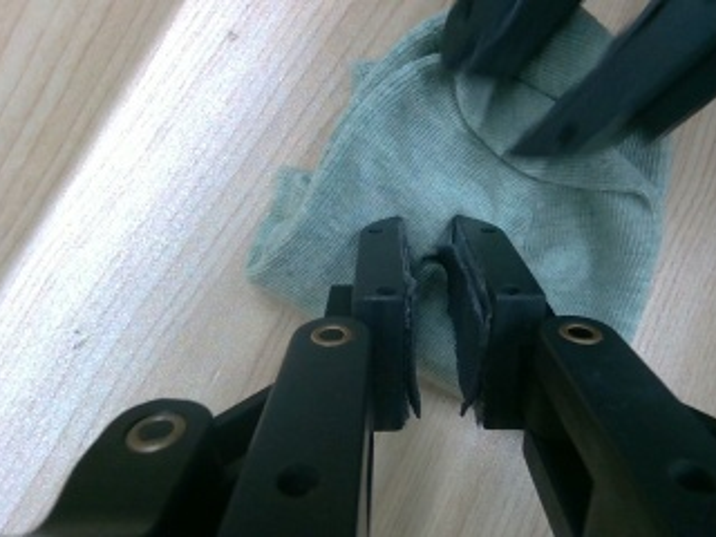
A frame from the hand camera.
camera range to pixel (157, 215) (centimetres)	12
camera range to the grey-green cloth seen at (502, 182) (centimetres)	10
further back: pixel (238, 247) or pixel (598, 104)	pixel (238, 247)
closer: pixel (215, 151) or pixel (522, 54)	pixel (522, 54)
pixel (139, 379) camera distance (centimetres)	11
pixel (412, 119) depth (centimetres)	10
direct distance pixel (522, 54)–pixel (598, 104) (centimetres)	2
